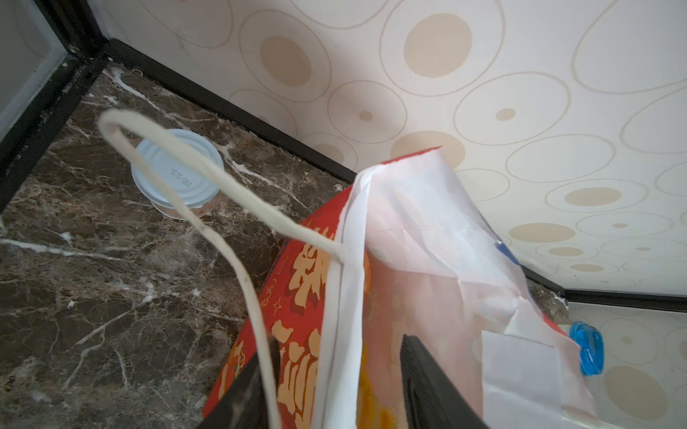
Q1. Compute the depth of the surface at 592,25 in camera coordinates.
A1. About 0.180 m.

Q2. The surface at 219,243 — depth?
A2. That's 0.285 m.

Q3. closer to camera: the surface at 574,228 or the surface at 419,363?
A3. Should be the surface at 419,363.

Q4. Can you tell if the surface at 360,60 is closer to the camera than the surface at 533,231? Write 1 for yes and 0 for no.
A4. 1

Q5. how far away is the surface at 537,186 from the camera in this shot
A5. Maybe 0.363 m.

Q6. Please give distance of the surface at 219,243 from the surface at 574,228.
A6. It comes to 0.598 m.

